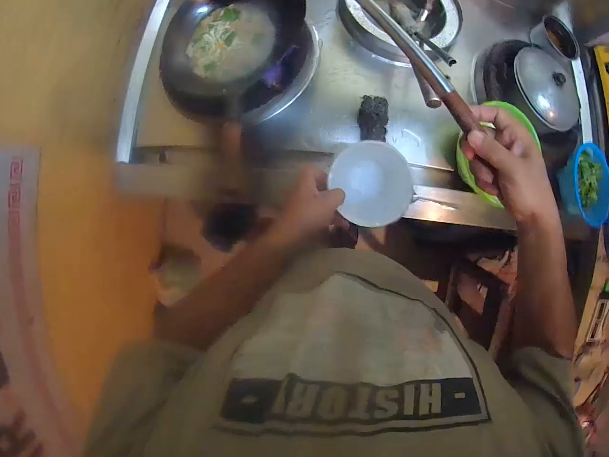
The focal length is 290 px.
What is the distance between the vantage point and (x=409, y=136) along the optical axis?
0.618 m

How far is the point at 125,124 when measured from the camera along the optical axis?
2.035 feet

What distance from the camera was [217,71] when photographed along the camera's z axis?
1.885 feet

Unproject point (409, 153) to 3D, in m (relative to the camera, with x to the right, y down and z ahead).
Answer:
(0.248, -0.179, 0.642)

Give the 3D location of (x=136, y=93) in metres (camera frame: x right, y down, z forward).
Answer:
(-0.449, -0.358, 0.618)

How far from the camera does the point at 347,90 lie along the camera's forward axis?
0.624 m

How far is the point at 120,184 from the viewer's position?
86.9 centimetres

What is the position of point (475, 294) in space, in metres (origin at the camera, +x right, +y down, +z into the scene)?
(0.529, 0.206, 0.773)

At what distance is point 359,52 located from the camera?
24.29 inches

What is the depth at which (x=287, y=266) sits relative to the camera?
0.369m

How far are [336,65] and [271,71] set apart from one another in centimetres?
17.2

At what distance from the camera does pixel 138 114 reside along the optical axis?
2.083 feet

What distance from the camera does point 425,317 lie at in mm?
271

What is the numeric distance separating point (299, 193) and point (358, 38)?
0.510 metres
